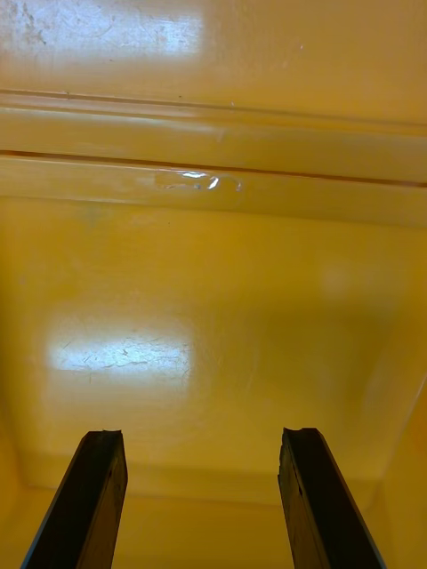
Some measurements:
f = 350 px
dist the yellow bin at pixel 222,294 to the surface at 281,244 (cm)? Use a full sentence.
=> The segment joining the yellow bin at pixel 222,294 and the surface at 281,244 has a length of 4.7 cm.
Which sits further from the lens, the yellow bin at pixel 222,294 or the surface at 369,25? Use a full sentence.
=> Of the surface at 369,25 and the yellow bin at pixel 222,294, the more remote from the camera is the yellow bin at pixel 222,294.
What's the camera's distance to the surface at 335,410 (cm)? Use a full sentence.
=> The distance from the camera to the surface at 335,410 comes out to 25.1 cm.
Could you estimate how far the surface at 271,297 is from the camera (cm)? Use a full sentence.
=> The range from the camera to the surface at 271,297 is 21.5 cm.
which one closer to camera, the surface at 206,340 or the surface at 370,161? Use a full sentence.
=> Out of the surface at 206,340 and the surface at 370,161, closest to the camera is the surface at 370,161.
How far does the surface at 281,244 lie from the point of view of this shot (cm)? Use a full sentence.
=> From where the picture was taken, the surface at 281,244 is about 20.1 cm away.
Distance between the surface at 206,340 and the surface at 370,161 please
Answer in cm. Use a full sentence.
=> The distance from the surface at 206,340 to the surface at 370,161 is 14.8 cm.
